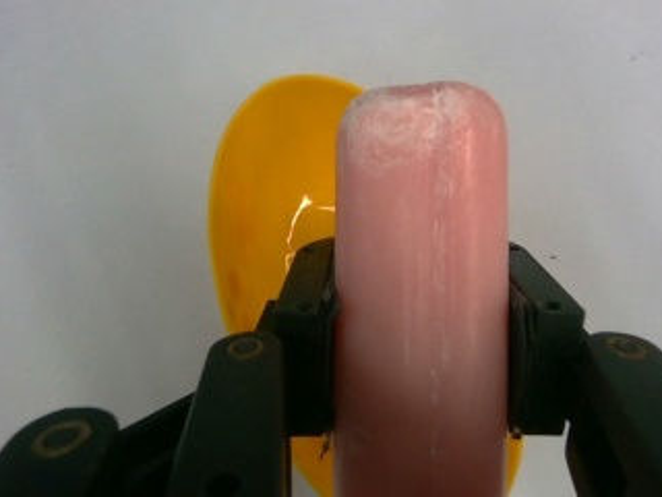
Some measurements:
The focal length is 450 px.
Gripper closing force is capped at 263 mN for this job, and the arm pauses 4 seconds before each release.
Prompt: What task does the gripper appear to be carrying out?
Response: It seems to be picking up or placing an object it holds above a dish.

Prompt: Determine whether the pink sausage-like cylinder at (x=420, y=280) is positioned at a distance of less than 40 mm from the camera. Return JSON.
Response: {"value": false}

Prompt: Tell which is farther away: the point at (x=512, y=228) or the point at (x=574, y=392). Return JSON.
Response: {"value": "point at (x=512, y=228)"}

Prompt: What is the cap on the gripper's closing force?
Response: The closing force is capped at 263 mN.

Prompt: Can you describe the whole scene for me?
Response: A dark gripper holds a smooth pink cylinder with rounded edges between its two jaws. Behind it is a shiny yellow-orange oval dish or bowl, partly hidden from view. Everything is set against a plain, pale surface.

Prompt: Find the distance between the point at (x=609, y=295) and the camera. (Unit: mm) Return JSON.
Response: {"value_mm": 172}

